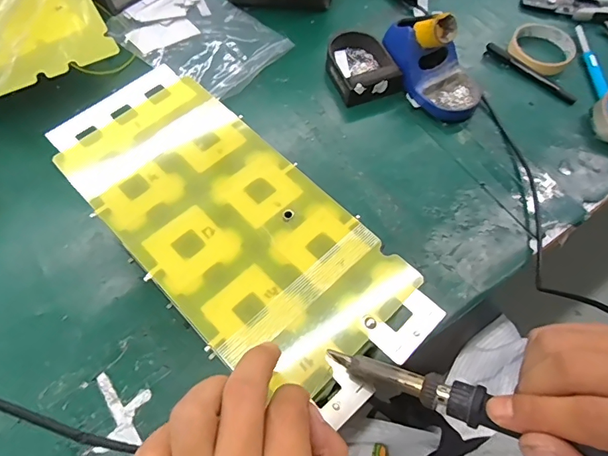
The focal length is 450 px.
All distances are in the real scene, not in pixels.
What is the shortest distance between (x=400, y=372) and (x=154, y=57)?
0.50 meters

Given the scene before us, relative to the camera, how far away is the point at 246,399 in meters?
0.20

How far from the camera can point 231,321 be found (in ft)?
0.99

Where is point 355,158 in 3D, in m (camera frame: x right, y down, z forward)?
(0.061, -0.083, 0.529)

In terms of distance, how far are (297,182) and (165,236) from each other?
0.11 metres

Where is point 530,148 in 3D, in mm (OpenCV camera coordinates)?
(275, -97, 541)

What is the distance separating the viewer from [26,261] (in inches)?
18.68

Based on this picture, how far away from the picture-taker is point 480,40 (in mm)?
623

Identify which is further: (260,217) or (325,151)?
(325,151)

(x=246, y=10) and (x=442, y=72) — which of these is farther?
(x=246, y=10)

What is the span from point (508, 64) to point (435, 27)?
0.14 m

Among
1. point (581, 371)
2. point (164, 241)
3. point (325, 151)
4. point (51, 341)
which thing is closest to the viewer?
point (581, 371)

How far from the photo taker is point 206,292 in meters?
0.31

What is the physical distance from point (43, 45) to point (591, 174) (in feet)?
2.11

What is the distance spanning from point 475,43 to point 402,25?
0.14 metres

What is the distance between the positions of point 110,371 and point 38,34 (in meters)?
0.37

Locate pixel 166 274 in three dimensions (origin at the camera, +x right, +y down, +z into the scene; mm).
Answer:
(-98, 33, 316)

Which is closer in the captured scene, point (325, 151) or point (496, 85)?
point (325, 151)

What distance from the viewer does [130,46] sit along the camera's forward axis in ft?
1.96

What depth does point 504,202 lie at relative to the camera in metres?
0.51

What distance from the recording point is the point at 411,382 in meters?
0.26

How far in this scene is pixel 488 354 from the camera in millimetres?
581

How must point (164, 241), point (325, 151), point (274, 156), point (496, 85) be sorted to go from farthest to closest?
point (496, 85) → point (325, 151) → point (274, 156) → point (164, 241)
